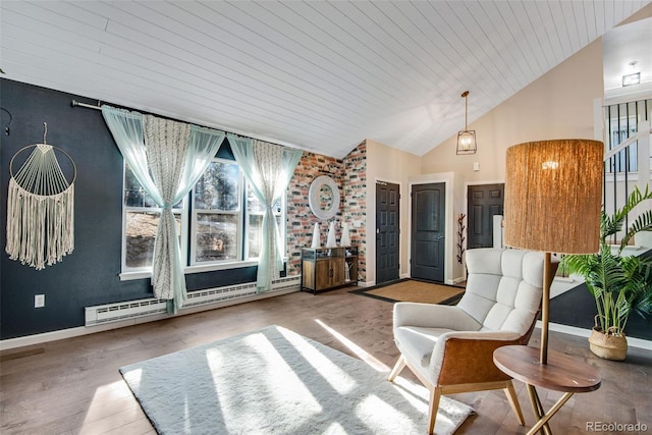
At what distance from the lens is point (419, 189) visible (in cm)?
662

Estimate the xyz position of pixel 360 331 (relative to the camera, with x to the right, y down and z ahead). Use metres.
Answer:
(0.38, 1.27, 3.47)

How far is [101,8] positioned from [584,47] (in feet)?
22.0

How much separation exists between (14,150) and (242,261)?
275 centimetres

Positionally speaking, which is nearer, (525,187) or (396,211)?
(525,187)

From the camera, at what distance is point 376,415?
1965 mm

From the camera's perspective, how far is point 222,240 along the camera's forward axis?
4.52 meters

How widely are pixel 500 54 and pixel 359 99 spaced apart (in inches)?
87.0

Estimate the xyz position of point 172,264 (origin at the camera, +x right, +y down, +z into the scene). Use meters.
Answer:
(-1.85, 0.57, 3.76)

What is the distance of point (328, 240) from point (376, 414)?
3659mm

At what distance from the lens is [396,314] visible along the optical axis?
2365 millimetres

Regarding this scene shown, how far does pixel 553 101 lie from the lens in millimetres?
5465

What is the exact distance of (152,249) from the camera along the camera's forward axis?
3.82m

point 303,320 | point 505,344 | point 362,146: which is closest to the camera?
point 505,344

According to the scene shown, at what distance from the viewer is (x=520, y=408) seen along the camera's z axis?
6.28ft

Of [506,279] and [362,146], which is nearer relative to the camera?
[506,279]

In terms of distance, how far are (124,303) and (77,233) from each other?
90 cm

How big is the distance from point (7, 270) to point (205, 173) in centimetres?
222

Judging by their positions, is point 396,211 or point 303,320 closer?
point 303,320

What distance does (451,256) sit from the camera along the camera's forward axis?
6.11 m

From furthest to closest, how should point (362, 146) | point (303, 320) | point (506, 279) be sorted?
1. point (362, 146)
2. point (303, 320)
3. point (506, 279)

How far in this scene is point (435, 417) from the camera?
179 cm

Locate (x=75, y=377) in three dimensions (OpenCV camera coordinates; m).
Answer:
(-1.95, 1.25, 2.43)
